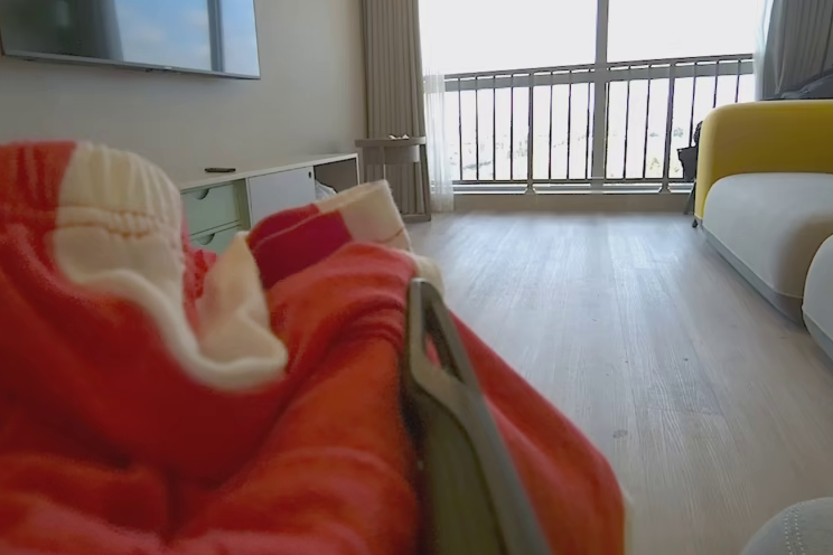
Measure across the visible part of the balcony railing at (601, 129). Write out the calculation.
True size ≈ 79.5 cm
Endpoints: (597, 67), (606, 189)
Apparent size = sqrt((606 - 597)^2 + (189 - 67)^2) = 122 px
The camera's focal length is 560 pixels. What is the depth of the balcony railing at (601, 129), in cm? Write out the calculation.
Distance = focal length * true size / apparent size = 560 * 79.5 / 122 = 364.9 cm
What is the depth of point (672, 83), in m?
3.378
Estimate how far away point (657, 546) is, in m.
0.848
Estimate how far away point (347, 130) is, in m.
3.551
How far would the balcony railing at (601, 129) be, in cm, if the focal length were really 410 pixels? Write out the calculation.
Distance = focal length * true size / apparent size = 410 * 79.5 / 122 = 267.2 cm
